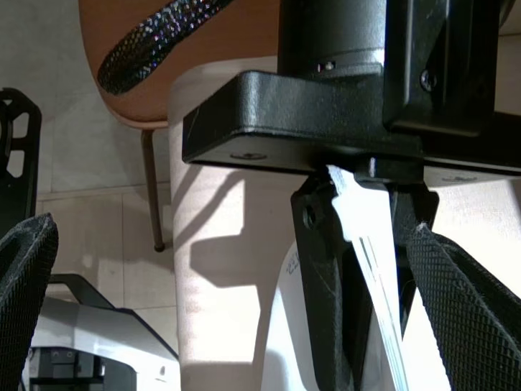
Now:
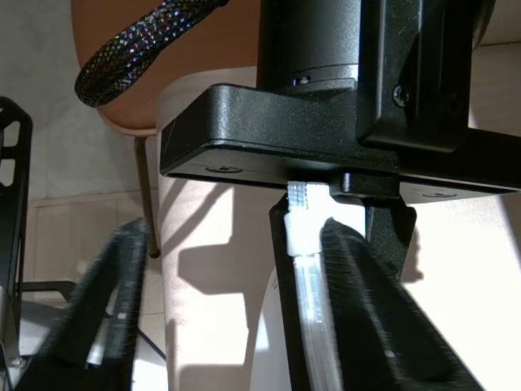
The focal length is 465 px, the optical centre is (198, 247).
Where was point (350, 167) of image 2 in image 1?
[375, 152]
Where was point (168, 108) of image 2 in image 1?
[184, 97]
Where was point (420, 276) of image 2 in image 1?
hidden
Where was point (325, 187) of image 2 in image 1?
[351, 172]
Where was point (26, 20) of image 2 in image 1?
[32, 13]
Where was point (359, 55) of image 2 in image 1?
[385, 40]
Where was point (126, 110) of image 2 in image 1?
[133, 102]
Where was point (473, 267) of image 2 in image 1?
[485, 257]
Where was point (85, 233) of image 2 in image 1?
[91, 227]
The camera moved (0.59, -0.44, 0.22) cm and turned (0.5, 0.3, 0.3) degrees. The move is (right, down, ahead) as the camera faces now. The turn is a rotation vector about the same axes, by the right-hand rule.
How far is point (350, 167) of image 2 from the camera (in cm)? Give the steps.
In image 1: (375, 152)
Lens distortion: small
Corrected for the turn = (375, 152) rotated by (-0.5, -0.3, -0.3) degrees = (371, 155)
Disparity in x = 371 − 350 = 21 px
Pixels from centre = 371 − 198 = 173 px
Depth = (focal length × move right − pixels from centre × move ahead) ÷ disparity = (465 × 0.59 − 173 × 0.22) ÷ 21 = (274.35 − 38.06) ÷ 21 = 236.29 ÷ 21 = 11.3 cm
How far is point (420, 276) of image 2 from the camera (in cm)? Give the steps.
In image 1: hidden, so can't triangulate
Estimated depth ≈ 27.6 cm
